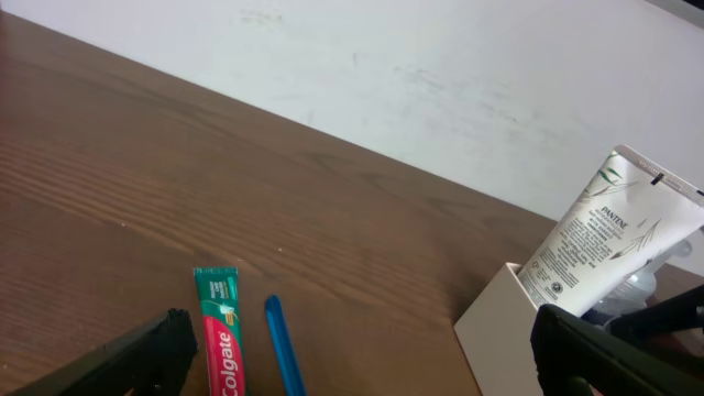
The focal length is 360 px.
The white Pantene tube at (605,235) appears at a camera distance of 10 inches.
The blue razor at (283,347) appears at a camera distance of 10 inches.
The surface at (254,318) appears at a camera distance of 11 inches.
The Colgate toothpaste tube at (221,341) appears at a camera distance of 9 inches.
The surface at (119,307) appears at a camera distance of 10 inches.
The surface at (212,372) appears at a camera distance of 9 inches.
